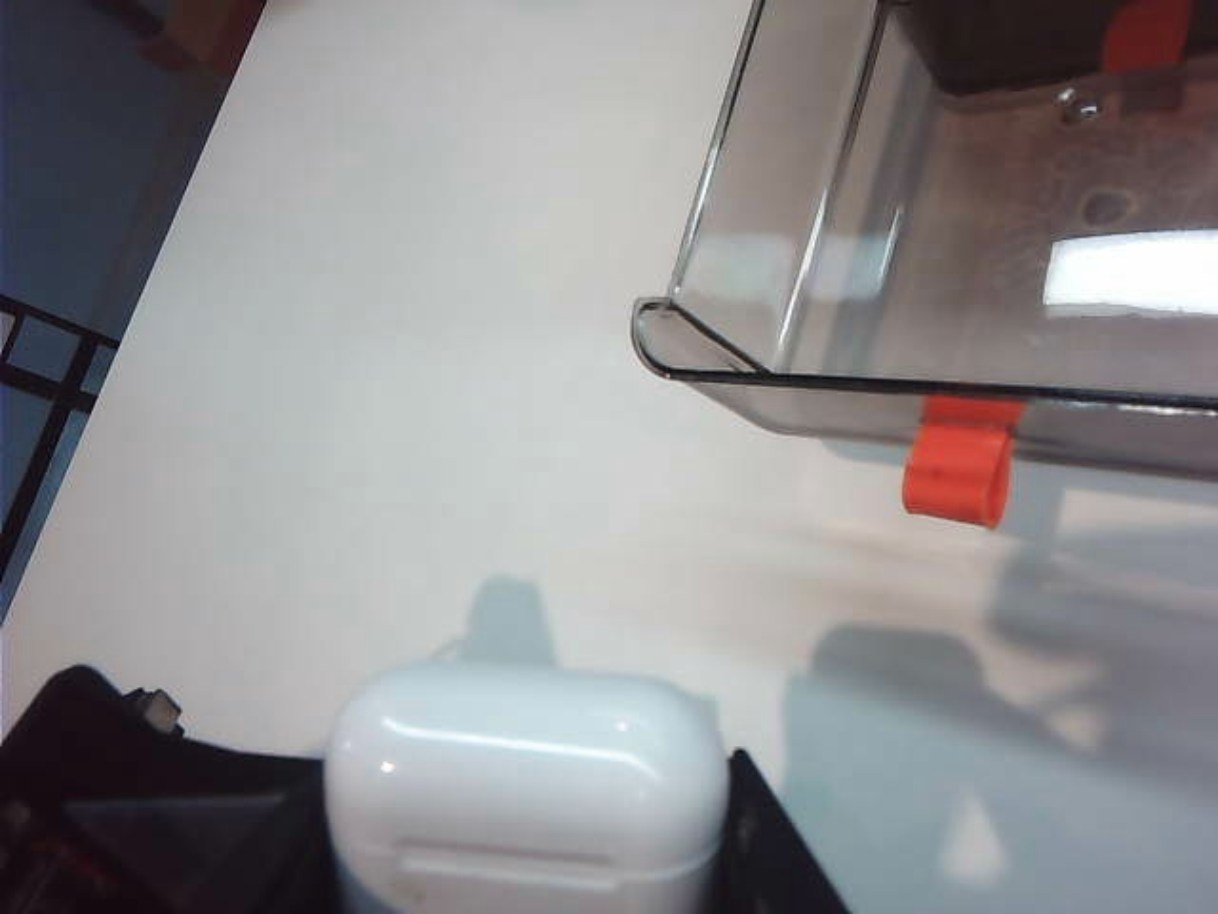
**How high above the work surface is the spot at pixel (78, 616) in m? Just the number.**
0.000

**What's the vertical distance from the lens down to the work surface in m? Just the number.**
0.217

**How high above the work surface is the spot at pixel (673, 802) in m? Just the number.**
0.143

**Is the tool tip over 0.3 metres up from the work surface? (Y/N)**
N

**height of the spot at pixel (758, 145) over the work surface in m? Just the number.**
0.085

